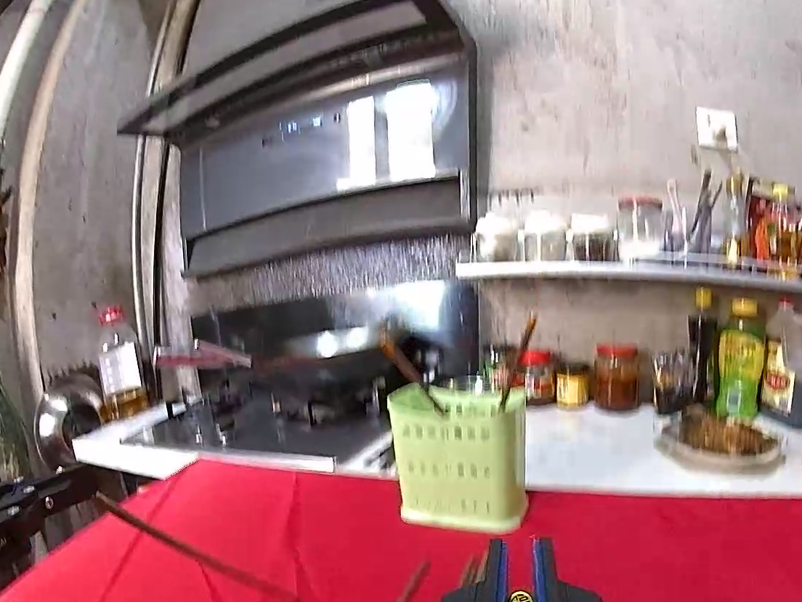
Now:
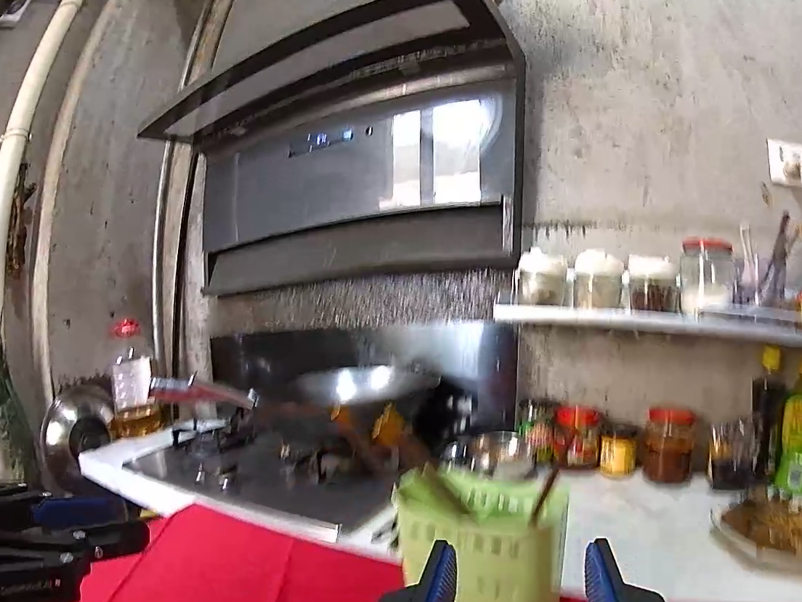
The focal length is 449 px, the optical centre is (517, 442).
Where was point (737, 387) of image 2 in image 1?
[675, 324]
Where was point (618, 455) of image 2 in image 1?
[572, 389]
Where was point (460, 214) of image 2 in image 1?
[421, 188]
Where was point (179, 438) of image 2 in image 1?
[173, 411]
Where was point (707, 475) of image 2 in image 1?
[652, 403]
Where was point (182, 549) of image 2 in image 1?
[196, 492]
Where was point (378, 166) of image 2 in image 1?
[346, 149]
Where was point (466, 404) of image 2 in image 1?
[433, 356]
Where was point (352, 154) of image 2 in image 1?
[321, 139]
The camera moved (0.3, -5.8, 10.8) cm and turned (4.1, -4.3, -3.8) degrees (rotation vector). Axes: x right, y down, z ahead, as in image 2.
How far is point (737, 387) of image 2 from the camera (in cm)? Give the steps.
In image 1: (675, 324)
Lens distortion: too large to triangulate
Depth ≈ 75.3 cm
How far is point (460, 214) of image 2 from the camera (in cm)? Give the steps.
In image 1: (421, 188)
Lens distortion: too large to triangulate
Depth ≈ 77.0 cm
